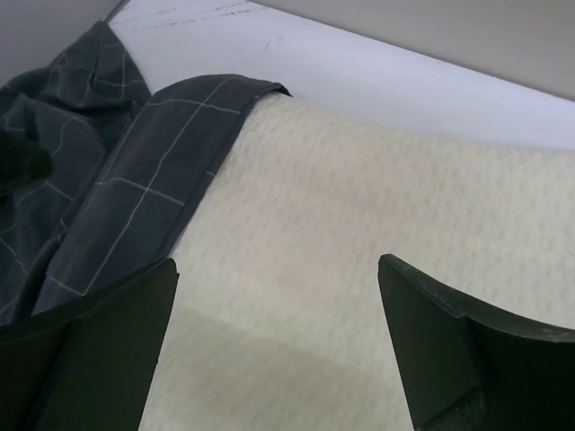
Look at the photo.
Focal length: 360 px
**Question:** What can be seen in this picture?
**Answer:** Two black gripper fingers are over a cream, soft-looking fabric item bordered on the left by dark fabric with thin pale lines, with a white surface behind.

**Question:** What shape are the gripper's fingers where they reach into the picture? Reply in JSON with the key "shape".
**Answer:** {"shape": "tapered, narrowing to blunt tips"}

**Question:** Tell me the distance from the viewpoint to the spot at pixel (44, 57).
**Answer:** 60.7 cm

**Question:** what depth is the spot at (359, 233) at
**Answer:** 27.0 cm

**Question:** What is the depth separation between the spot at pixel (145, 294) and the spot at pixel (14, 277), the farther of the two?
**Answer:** 30.1 cm

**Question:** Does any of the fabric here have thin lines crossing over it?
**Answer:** Yes, the dark fabric does.

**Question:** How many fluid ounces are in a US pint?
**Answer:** There are 16 US fluid ounces in a US pint.

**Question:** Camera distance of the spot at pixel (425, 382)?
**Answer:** 9.9 cm

